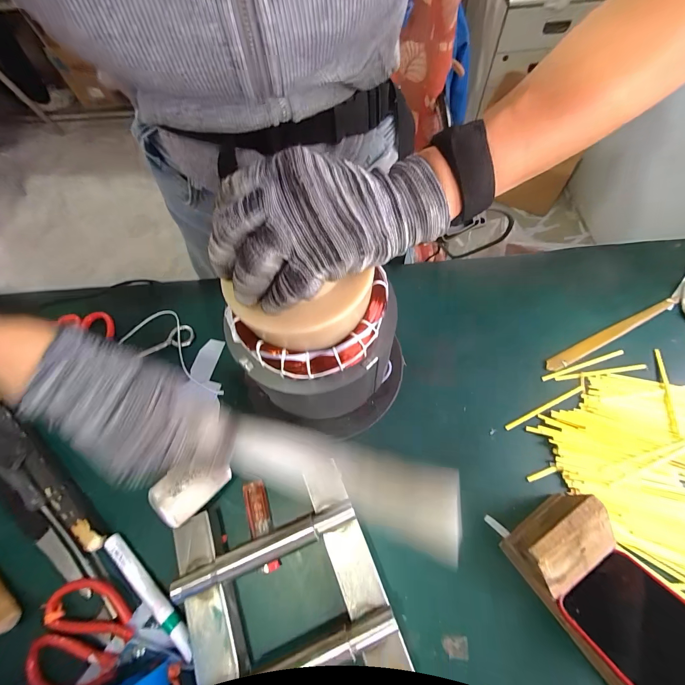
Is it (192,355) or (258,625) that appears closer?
(258,625)

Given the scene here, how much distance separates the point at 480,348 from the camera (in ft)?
1.40

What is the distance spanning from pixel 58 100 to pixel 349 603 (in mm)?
2921

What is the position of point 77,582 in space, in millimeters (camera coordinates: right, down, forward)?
(-263, 238, 323)

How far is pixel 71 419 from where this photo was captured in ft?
0.66

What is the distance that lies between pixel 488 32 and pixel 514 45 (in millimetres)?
148

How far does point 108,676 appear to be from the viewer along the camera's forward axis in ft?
0.97

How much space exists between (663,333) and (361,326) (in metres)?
0.41

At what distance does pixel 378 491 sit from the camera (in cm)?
20.2

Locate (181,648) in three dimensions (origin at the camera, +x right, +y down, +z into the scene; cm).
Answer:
(-14.6, 27.8, 29.6)

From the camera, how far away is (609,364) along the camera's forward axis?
0.40m

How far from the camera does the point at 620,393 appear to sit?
1.232ft

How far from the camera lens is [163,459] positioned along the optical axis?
206 millimetres

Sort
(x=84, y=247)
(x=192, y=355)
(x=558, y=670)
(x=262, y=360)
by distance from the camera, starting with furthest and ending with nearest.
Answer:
(x=84, y=247), (x=192, y=355), (x=558, y=670), (x=262, y=360)

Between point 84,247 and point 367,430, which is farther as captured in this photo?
point 84,247

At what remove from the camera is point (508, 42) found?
119.7 centimetres

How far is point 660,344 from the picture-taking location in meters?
0.40

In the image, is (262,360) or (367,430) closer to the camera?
(262,360)

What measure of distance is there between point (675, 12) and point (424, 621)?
1.531ft

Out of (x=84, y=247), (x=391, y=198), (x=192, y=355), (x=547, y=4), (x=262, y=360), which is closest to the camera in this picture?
(x=391, y=198)

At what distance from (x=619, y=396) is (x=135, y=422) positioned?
47.7 centimetres

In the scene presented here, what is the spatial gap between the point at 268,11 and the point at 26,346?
0.24 meters

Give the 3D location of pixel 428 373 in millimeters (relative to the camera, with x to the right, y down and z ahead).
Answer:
(108, 38, 410)
